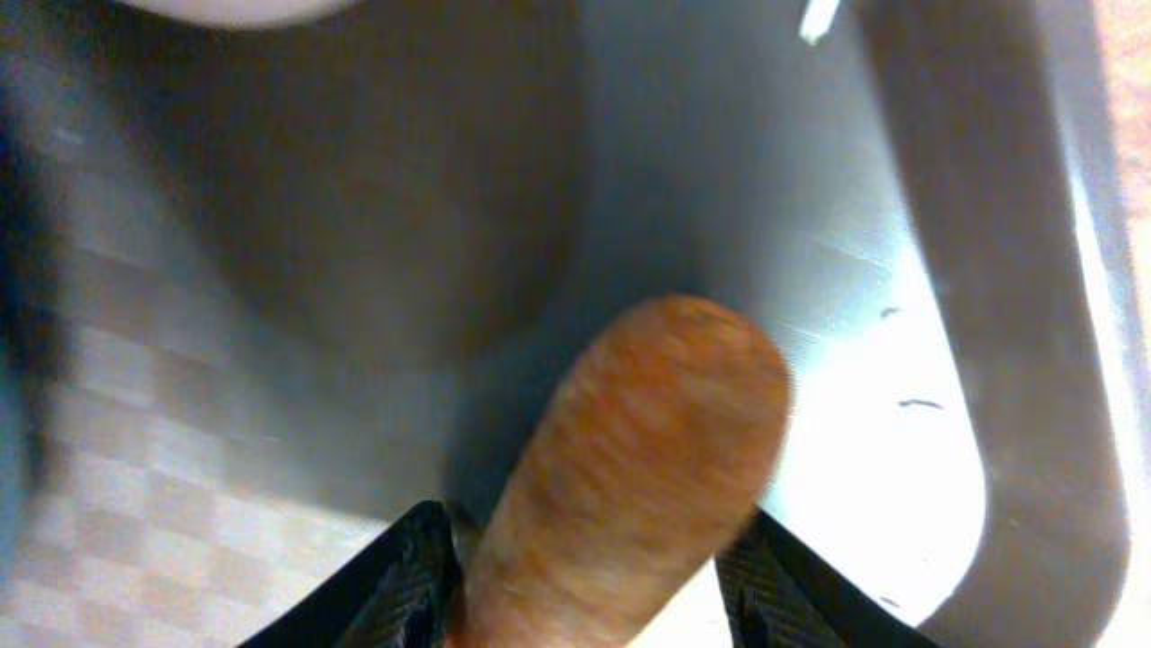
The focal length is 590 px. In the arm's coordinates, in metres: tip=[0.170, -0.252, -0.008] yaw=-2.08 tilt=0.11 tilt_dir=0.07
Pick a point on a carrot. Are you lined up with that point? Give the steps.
Carrot: at (644, 467)
Going straight down, the gripper lands at: (573, 531)
Offset right in the image ≈ 0.010 m
Offset up in the image ≈ 0.024 m
Image right, in the arm's axes = (cos(yaw), sin(yaw)) = (cos(-2.08), sin(-2.08)) = (-0.487, -0.873)
Image up, in the arm's axes = (-sin(yaw), cos(yaw)) = (0.873, -0.487)
Move = offset right · image right + offset up · image up = 0.010 · (-0.487, -0.873) + 0.024 · (0.873, -0.487) = (0.016, -0.020) m
Target = tip + move = (0.170, -0.252) + (0.016, -0.020) = (0.186, -0.272) m
Length of the move = √(0.016² + (-0.020)²) = 0.026 m
Lined up (within 0.02 m)? 0.026 ≥ 0.02, so no
